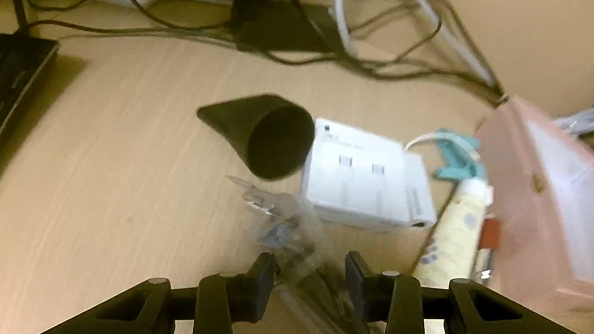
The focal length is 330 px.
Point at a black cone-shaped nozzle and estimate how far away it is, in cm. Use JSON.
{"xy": [269, 131], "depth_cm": 20.0}
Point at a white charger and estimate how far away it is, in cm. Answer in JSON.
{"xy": [361, 180], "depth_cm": 21.1}
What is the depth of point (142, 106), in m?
0.215
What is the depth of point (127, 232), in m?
0.164
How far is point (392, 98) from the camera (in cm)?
31.6
